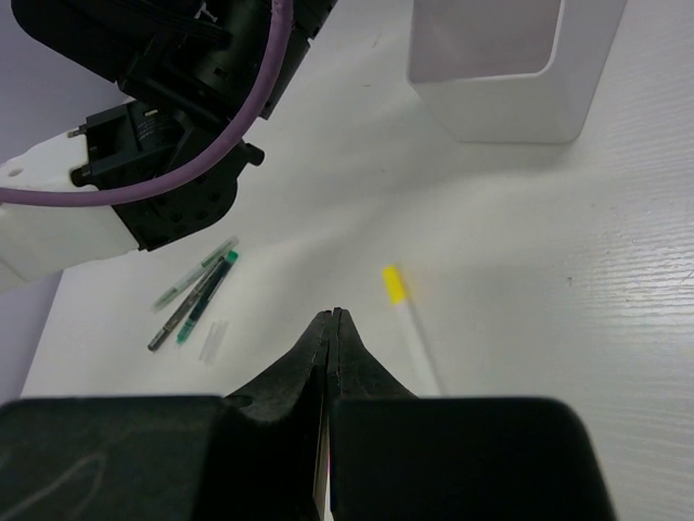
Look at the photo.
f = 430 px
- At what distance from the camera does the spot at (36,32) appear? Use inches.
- Roughly 6.7 inches.
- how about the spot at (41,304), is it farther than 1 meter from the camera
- no
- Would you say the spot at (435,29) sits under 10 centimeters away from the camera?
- no
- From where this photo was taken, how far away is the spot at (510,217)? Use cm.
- 28.0 centimeters from the camera.
